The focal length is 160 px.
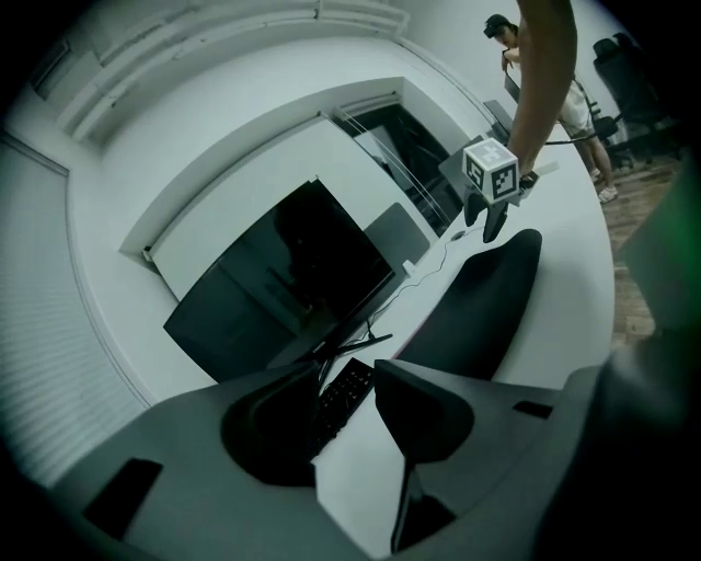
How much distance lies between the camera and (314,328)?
0.440 m

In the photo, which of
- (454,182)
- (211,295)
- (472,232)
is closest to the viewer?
(211,295)

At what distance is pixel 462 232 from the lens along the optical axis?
55.6cm

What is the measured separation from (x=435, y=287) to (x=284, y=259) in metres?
0.431

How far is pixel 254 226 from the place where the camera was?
372 mm

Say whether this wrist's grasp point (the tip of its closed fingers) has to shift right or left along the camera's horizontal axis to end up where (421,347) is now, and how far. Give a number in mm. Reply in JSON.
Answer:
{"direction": "right", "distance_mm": 142}

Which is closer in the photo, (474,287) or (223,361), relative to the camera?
(474,287)

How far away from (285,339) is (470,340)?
16.77 inches

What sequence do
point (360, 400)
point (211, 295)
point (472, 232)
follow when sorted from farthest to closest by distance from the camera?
point (472, 232)
point (211, 295)
point (360, 400)

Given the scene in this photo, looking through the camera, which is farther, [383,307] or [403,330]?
[383,307]

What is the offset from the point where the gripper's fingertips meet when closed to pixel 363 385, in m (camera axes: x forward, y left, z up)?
(0.224, -0.022, -0.178)

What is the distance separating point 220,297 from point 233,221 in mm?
475

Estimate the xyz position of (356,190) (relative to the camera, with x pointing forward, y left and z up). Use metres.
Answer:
(0.797, -0.037, 0.480)

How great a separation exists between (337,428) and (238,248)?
1.558 feet

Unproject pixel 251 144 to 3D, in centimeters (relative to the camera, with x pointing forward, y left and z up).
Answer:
(63.7, 51.2, 72.1)

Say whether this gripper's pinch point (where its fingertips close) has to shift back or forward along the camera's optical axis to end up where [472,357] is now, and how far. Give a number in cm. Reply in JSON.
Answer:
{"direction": "forward", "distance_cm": 10.3}

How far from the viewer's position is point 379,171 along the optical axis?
0.837 m

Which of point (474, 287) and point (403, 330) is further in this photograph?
point (403, 330)

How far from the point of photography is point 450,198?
4.193 feet

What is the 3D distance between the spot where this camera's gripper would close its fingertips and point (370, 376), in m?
0.283

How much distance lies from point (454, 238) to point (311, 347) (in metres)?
0.649

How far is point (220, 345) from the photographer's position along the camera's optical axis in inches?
14.41

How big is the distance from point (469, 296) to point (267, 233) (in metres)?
0.499

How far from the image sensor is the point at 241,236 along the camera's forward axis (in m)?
0.365

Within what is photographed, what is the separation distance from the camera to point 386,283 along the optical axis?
1.589ft

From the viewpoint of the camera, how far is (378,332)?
49.7 centimetres

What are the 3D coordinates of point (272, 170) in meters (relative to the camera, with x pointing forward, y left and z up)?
(0.690, 0.386, 0.558)
